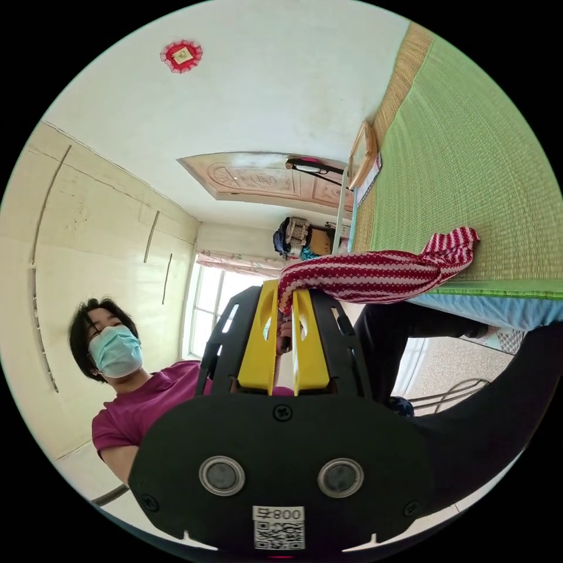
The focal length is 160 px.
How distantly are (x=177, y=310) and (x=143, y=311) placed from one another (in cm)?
90.5

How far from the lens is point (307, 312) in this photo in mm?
93

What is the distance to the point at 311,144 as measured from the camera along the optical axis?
0.878 meters

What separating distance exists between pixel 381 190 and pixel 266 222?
2.243 meters

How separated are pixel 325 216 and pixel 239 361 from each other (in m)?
2.132

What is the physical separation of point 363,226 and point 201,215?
294.9cm

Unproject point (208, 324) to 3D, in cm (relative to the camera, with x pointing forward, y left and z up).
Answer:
(326.2, 162.3, -80.0)

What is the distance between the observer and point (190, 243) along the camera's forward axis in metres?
2.950

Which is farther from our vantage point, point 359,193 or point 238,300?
point 359,193

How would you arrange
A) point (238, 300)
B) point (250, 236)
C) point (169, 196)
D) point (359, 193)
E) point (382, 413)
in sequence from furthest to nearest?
point (250, 236), point (169, 196), point (359, 193), point (238, 300), point (382, 413)

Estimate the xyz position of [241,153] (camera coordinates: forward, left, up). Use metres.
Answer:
(1.105, 0.359, 1.119)

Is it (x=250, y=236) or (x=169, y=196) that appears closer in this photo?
(x=169, y=196)

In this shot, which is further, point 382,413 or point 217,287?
point 217,287

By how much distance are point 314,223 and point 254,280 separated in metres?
1.529

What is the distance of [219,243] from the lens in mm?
2991

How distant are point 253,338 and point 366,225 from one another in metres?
0.784

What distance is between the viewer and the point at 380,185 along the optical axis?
0.543 meters

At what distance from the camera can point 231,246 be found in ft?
9.707

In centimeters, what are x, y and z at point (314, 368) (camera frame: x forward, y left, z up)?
(6.5, -1.3, -3.5)

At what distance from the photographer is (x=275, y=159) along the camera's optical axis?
1.143 metres

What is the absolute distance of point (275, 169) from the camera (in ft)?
4.240

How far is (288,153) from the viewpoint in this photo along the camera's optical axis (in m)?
1.033

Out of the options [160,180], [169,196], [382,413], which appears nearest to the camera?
[382,413]
